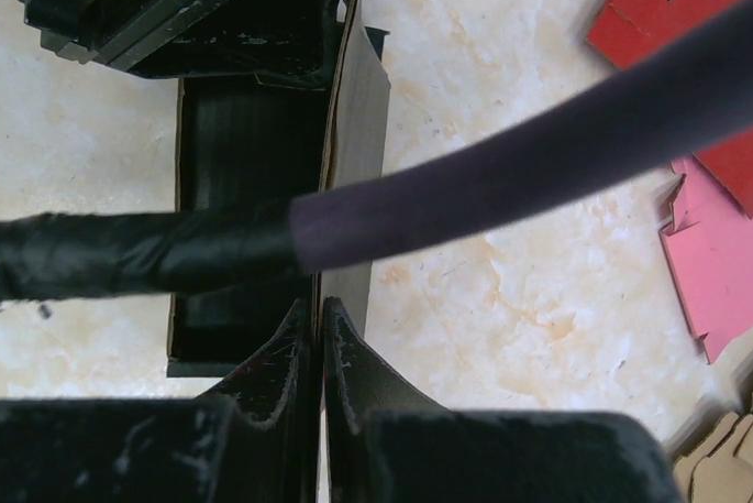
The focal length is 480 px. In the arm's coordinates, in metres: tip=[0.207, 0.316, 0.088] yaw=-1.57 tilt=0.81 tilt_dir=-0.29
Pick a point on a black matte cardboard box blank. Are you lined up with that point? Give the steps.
Black matte cardboard box blank: pixel (275, 142)
Going straight down, the gripper lands at: (275, 269)
Offset right in the picture ~ -0.001 m
Offset up in the picture ~ 0.057 m
Picture right, in the arm's axes = (cos(yaw), sin(yaw)) = (cos(-1.57), sin(-1.57)) = (0.001, -1.000)
Picture up, in the arm's axes = (-sin(yaw), cos(yaw)) = (1.000, 0.001)
Move = offset right * picture right + offset up * picture up = -0.001 * (0.001, -1.000) + 0.057 * (1.000, 0.001) = (0.057, 0.001) m
New position = tip + move = (0.207, 0.316) + (0.057, 0.001) = (0.264, 0.317) m
Distance to move = sqrt(0.057**2 + 0.001**2) = 0.057 m
Lined up (within 0.02 m)? 0.057 >= 0.02, so no
